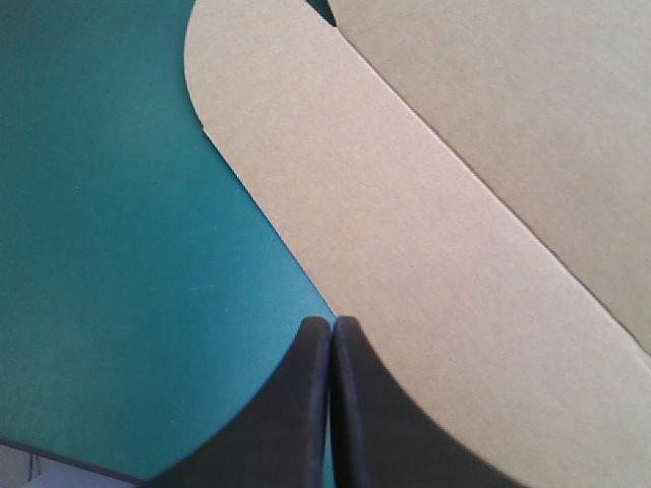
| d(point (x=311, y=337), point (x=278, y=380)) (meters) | 0.018 |
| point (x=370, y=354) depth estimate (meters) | 0.099 |
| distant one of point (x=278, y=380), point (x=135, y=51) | point (x=135, y=51) |
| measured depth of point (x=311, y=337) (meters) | 0.105 |
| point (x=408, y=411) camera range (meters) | 0.080 |
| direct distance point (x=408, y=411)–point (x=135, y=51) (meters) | 0.314 |
